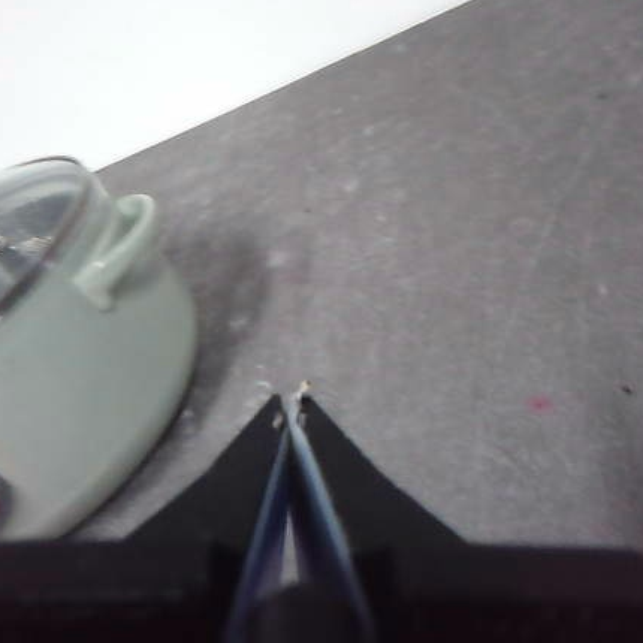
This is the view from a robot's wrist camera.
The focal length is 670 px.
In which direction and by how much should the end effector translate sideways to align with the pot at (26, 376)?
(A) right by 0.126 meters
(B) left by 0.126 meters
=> B
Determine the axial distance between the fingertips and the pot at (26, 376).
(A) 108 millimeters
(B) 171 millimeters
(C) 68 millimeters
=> B
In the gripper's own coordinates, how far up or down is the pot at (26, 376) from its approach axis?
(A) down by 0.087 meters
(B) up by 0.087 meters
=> A
